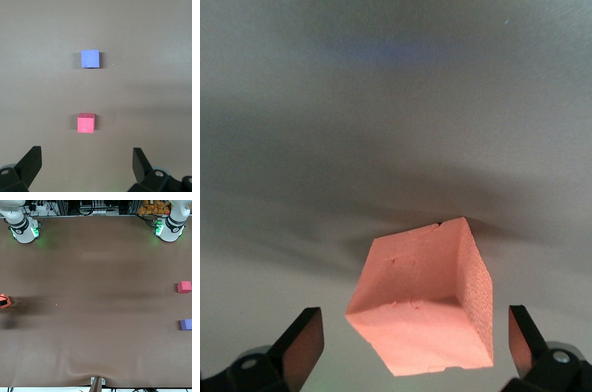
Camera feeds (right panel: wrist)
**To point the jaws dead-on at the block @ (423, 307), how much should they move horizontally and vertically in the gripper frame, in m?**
0.00m right / 0.01m up

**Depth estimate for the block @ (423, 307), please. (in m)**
0.14m

